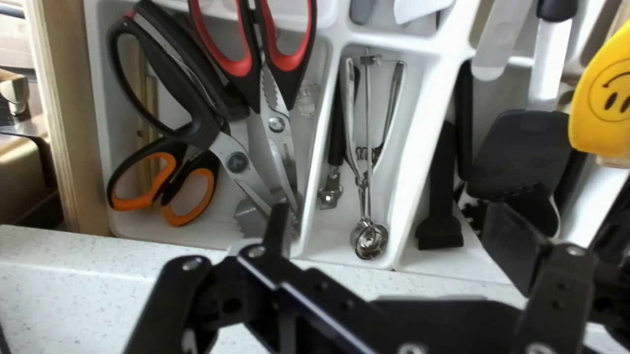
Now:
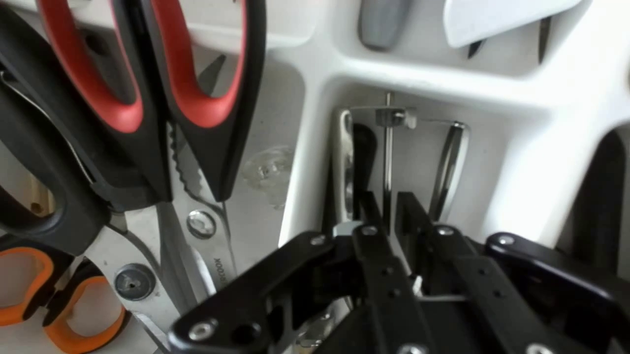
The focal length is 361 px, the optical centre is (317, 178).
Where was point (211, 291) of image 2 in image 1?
[279, 163]
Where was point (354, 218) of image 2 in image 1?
[352, 115]
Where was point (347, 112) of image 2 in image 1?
[350, 59]
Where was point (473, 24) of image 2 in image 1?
[407, 14]
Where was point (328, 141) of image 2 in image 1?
[337, 75]
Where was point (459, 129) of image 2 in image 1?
[402, 64]
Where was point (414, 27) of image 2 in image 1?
[377, 12]
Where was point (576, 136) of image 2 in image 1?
[450, 65]
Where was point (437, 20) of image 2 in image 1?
[388, 9]
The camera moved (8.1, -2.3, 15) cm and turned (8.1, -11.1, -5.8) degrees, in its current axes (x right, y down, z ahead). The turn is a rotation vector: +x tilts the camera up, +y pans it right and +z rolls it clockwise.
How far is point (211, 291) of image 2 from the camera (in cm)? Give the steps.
Match in image 1: (279, 163)
Lens distortion: small
With the camera's turn undone = (279, 163) rotated by (-8.1, 11.1, 5.8) degrees = (348, 214)
Parallax in x = 348 − 211 = 137 px
Pixels from centre = 348 − 317 = 31 px
Depth = (focal length × move right − pixels from centre × move ahead) / parallax = (361 × 8.1 − 31 × 15) / 137 = (2924.1 − 465) / 137 = 2459.1 / 137 = 17.9 cm
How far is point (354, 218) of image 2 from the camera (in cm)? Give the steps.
Match in image 1: (352, 115)
Lens distortion: small
With the camera's turn undone = (352, 115) rotated by (-8.1, 11.1, 5.8) degrees = (428, 173)
Parallax in x = 428 − 354 = 74 px
Pixels from centre = 428 − 317 = 111 px
Depth = (focal length × move right − pixels from centre × move ahead) / parallax = (361 × 8.1 − 111 × 15) / 74 = (2924.1 − 1665) / 74 = 1259.1 / 74 = 17.0 cm
